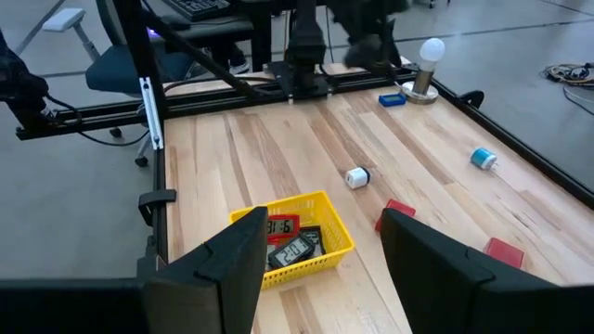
Operator: Can you tell me whether point (142, 271) or point (450, 79) is closer to the camera?
Robot: point (142, 271)
Operator: What's the straight distance from point (517, 132) over to point (6, 97) (m)?
Robot: 2.89 m
Operator: How far is point (559, 101) from point (142, 271) (m)?
Robot: 3.54 m
Operator: Estimate the distance from the camera to point (6, 97). [m]
Robot: 0.57 m
Operator: I want to know how far point (320, 61) is from point (450, 79). [m]
Robot: 2.72 m
